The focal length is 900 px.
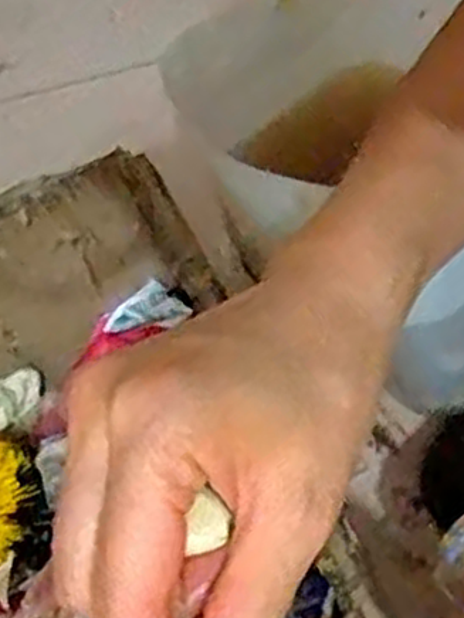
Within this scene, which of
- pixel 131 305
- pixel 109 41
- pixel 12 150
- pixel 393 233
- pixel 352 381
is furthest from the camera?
pixel 12 150

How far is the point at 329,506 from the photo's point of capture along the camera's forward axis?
23.1 centimetres

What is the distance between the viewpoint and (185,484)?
0.720 ft

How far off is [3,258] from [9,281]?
0.071ft

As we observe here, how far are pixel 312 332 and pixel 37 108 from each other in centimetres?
81.1

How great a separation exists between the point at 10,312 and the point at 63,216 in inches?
3.43

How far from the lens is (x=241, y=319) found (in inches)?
9.75

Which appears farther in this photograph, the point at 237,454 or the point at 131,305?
the point at 131,305

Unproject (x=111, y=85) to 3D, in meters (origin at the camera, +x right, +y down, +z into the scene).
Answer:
(-0.132, -0.245, 0.979)

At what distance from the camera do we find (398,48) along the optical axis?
2.004ft

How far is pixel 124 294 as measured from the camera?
59.3 centimetres

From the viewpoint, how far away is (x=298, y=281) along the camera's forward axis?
0.856 feet

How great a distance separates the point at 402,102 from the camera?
33.2cm

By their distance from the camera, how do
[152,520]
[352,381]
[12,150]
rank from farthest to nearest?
[12,150]
[352,381]
[152,520]

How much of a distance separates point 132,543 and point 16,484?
0.318 m

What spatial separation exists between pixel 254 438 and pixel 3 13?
2.823 ft

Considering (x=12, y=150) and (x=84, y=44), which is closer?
(x=84, y=44)

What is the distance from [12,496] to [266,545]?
317 mm

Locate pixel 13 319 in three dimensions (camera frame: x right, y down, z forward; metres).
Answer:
(-0.137, 0.005, 0.595)

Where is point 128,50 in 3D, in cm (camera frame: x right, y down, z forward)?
(-10.5, -26.1, 89.6)

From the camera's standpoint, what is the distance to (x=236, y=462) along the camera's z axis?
0.734ft

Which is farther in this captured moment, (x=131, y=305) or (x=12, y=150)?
(x=12, y=150)

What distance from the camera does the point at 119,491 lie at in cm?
21.9
